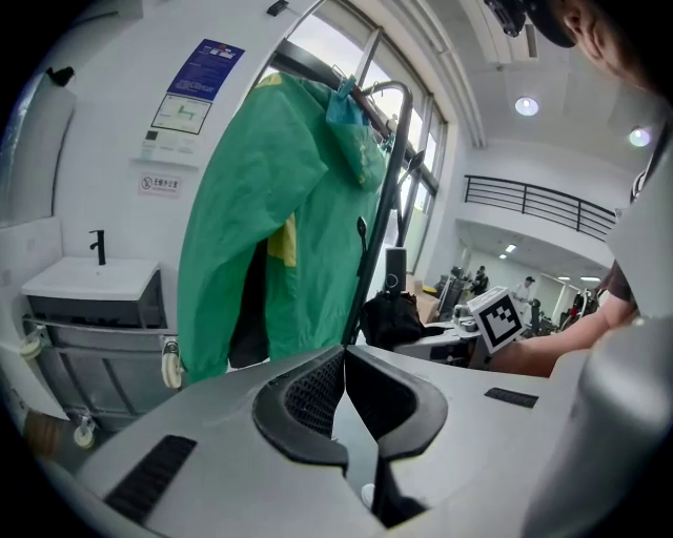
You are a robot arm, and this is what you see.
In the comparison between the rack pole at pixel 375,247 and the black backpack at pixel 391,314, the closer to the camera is the black backpack.
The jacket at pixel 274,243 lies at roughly 9.9 in from the camera.
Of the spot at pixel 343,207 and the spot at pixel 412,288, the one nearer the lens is the spot at pixel 343,207.
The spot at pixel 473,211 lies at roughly 127.9 in from the camera.
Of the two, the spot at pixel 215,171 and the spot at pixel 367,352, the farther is the spot at pixel 215,171.
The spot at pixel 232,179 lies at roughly 5.7 in from the camera.
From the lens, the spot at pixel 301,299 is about 12.5 in away.
